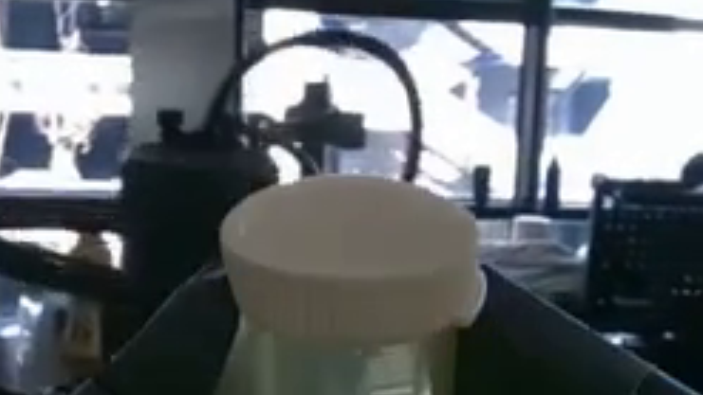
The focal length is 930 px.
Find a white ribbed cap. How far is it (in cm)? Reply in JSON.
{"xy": [351, 262], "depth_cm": 8.7}
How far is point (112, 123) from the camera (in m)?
3.521
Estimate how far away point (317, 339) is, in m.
0.087
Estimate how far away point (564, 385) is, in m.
0.073
